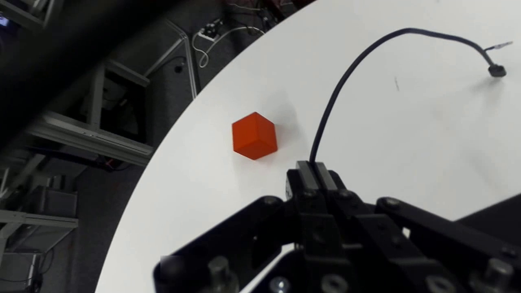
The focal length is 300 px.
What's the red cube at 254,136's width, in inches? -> 2.7 in.
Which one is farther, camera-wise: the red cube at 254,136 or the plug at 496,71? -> The red cube.
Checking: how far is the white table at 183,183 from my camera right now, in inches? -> 24.4 in.
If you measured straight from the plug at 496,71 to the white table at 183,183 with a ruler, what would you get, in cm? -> 53.5 cm.
